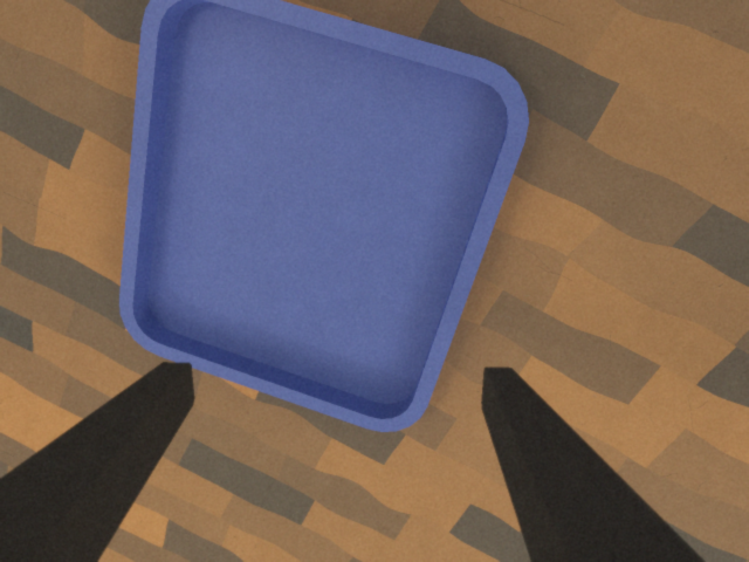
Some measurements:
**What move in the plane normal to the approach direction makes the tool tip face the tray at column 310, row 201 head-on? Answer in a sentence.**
Before approaching the tray at column 310, row 201, the arm must first move 21 millimeters to the left and 23 millimeters up.

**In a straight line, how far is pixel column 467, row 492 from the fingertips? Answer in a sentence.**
The gap from the gripper tips to pixel column 467, row 492 is around 191 millimeters.

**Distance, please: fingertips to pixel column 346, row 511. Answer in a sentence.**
From the end effector fingertips to pixel column 346, row 511 it is 209 millimeters.

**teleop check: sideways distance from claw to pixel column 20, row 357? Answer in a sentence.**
The off-center distance of pixel column 20, row 357 from the gripper centerline is 199 millimeters to the left.

